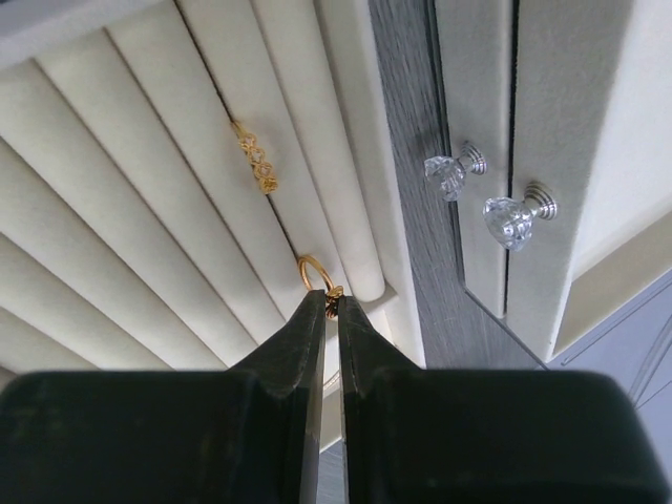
Q: Which is the far one, point (589, 165) or point (590, 352)?
A: point (590, 352)
Q: Depth order question: does point (278, 197) come after point (610, 374) going away from the camera?
A: no
Q: Which one is deeper in the image, point (170, 75) or point (426, 39)?
A: point (426, 39)
